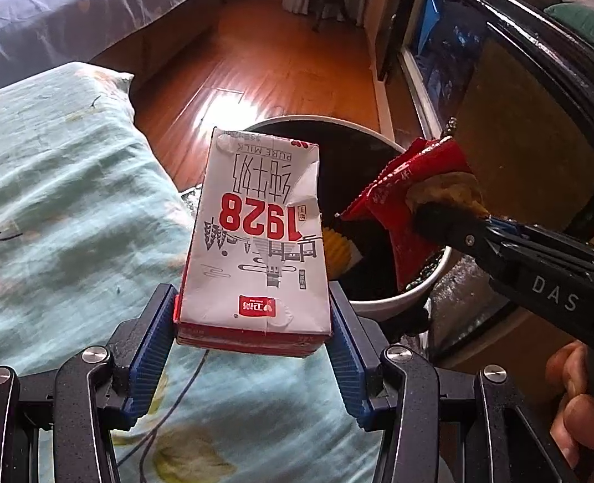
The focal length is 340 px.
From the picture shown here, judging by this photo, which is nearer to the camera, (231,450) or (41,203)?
(231,450)

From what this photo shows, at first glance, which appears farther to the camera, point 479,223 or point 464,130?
point 464,130

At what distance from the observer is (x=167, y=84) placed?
1.127 meters

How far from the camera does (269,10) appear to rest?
1.906 meters

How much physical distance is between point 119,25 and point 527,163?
955 mm

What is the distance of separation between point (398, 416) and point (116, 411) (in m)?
0.061

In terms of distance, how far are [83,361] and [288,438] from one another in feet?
0.317

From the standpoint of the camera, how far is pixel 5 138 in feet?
0.670

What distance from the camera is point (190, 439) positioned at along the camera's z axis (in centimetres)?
12.2

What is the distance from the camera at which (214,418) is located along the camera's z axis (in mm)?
129

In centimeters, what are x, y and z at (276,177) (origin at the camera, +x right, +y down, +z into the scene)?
(-0.7, -2.4, 12.8)

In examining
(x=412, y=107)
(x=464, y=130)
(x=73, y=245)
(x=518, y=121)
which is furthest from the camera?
(x=412, y=107)

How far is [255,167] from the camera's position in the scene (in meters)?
0.126

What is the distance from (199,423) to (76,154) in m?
0.203

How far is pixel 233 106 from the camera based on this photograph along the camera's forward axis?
1113mm

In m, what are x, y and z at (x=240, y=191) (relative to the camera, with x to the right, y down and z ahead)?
(-0.020, -0.018, 0.119)

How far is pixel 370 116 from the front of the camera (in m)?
1.235

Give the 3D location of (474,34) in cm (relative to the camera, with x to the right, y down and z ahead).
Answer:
(36.1, -37.7, 50.9)

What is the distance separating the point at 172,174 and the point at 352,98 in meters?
0.810

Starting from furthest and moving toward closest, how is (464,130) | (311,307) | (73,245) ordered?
1. (464,130)
2. (73,245)
3. (311,307)

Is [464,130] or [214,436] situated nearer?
[214,436]

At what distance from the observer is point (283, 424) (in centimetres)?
13.5

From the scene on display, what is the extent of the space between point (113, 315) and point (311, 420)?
0.349 ft
